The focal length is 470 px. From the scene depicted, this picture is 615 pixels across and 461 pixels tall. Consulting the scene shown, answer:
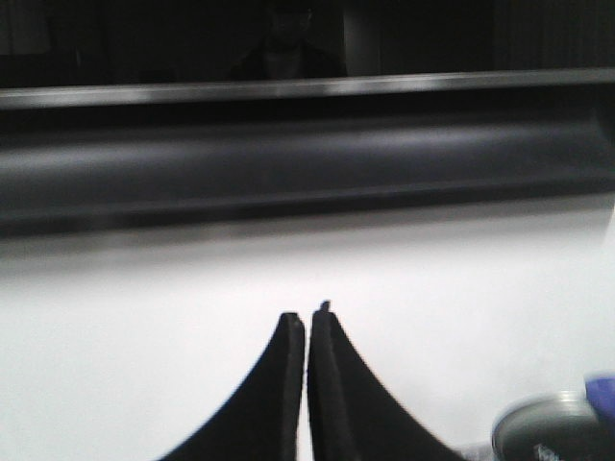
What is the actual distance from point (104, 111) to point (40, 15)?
9.6 cm

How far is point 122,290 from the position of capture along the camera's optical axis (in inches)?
19.46

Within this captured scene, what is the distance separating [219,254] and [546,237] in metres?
0.39

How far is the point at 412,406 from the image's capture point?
1.839 feet

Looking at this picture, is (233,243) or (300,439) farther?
(233,243)

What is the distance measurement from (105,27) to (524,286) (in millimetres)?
531

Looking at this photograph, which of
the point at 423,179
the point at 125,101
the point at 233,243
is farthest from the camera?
the point at 233,243

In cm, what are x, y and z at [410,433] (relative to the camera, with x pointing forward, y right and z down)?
(6.1, 1.3, 2.9)

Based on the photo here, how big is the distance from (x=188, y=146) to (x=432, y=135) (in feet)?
0.84

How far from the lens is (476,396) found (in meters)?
0.57

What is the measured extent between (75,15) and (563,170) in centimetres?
50.5

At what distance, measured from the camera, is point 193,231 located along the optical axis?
0.50 meters

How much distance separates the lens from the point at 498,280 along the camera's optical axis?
562 mm

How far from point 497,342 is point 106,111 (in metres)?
0.50

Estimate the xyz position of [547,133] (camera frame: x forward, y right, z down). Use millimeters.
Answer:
(525, 264, -84)

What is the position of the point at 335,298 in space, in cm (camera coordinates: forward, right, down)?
(53.3, 3.1, 10.1)

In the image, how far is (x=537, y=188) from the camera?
49.1 cm

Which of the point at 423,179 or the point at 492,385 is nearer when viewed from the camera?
the point at 423,179

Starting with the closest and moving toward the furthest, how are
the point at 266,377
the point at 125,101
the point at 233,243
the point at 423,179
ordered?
the point at 266,377, the point at 125,101, the point at 423,179, the point at 233,243

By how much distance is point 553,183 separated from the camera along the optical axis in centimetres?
49.1

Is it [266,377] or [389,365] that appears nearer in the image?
[266,377]

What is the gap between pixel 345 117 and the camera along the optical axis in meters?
0.50

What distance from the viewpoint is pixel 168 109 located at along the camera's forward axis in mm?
459
